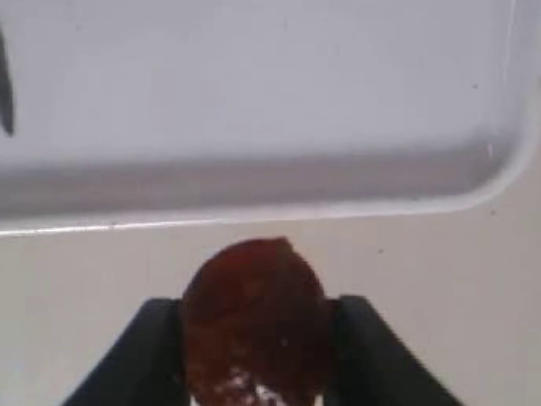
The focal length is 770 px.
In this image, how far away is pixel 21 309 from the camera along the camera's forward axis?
27.0 cm

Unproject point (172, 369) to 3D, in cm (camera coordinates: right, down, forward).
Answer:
(-1.3, 2.1, 10.1)

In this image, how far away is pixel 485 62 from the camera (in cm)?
26.3

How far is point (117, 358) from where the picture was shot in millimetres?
97

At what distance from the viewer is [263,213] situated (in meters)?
0.263

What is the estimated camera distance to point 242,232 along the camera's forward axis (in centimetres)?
27.3

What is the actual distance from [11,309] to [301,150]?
0.372ft

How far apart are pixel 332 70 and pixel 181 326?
0.524 ft

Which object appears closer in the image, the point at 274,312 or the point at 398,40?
the point at 274,312

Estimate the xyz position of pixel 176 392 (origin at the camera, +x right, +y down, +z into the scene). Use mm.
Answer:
(-12, 25, 105)

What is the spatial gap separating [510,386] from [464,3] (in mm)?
159

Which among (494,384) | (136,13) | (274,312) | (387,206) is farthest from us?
(494,384)

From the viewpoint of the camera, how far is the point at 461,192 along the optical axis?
275mm

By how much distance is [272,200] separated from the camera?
265 millimetres

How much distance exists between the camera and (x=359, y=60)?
255 mm

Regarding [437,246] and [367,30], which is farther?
[437,246]

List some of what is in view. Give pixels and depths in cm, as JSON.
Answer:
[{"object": "held date", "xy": [253, 361], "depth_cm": 11.0}, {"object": "tray", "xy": [140, 184], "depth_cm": 25.7}]

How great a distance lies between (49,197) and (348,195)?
101mm
